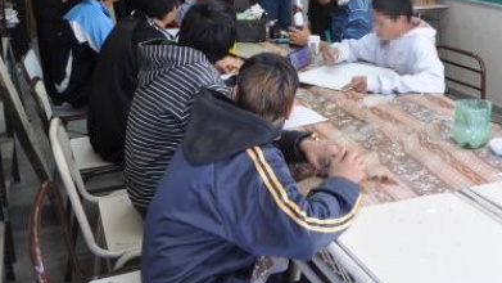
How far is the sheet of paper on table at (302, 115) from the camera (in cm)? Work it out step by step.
Opposite edges: (283, 127), (324, 117)
Real size ≈ 14.3 cm
Size in pixels = √((324 - 283)² + (127 - 117)²) = 42 px
Focal length ≈ 610 px
Depth = focal length · real size / size in pixels = 610 · 14.3 / 42 = 207.7 cm
